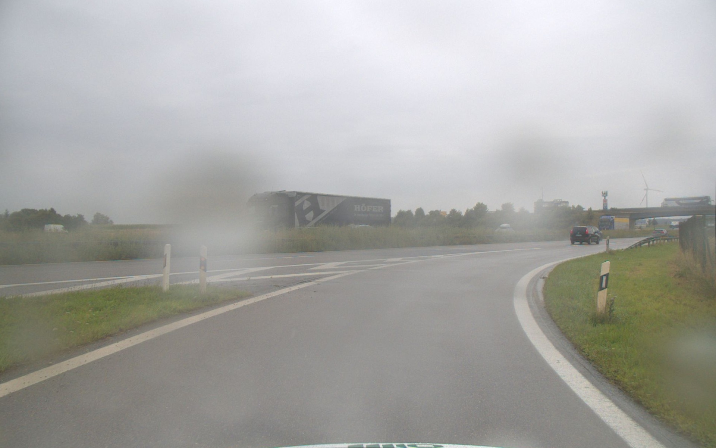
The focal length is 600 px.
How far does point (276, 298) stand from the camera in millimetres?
11918

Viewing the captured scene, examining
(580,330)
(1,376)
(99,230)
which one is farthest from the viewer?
(99,230)

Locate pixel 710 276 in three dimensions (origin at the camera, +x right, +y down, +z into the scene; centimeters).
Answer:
(771, 120, 1339)

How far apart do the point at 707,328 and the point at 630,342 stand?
215cm

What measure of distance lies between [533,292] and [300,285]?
544 centimetres

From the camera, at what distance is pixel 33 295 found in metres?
12.0

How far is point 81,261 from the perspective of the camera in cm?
2348

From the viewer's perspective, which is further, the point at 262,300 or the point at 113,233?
the point at 113,233

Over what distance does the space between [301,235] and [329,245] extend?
2022 millimetres

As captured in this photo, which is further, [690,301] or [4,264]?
[4,264]

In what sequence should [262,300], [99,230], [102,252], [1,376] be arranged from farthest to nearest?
[99,230]
[102,252]
[262,300]
[1,376]

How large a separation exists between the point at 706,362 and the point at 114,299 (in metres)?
9.31

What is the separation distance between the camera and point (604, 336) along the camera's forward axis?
8155 mm

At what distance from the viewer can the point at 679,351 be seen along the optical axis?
725 cm

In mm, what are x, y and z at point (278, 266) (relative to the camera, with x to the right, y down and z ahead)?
(-2950, 1524, 20780)

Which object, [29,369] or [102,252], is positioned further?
[102,252]

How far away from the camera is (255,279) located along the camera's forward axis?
1597 centimetres

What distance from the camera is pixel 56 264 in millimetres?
22302

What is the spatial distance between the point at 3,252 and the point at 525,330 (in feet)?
64.1

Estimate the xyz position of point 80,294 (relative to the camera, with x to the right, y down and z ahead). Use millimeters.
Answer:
(-5205, 1293, 11064)

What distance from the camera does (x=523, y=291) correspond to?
14.2 metres

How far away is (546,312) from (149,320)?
21.9ft

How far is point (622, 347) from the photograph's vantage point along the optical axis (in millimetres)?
7466
